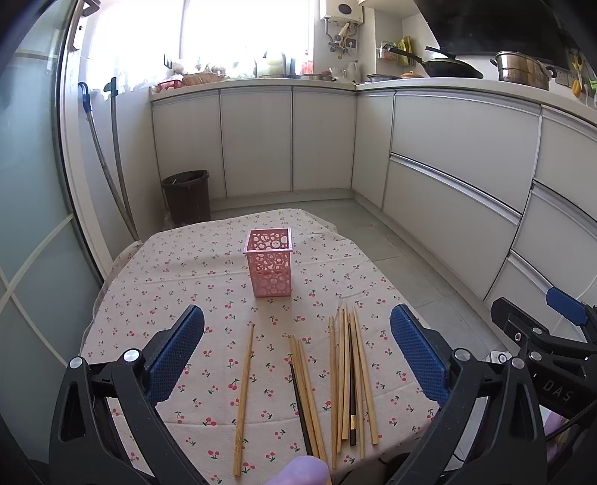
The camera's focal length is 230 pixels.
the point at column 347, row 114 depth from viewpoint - 122.2 cm
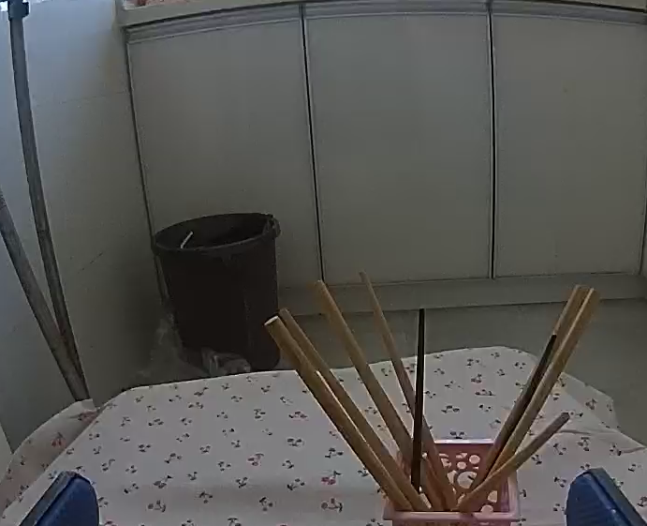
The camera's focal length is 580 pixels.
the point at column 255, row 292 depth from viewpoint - 110.5 cm
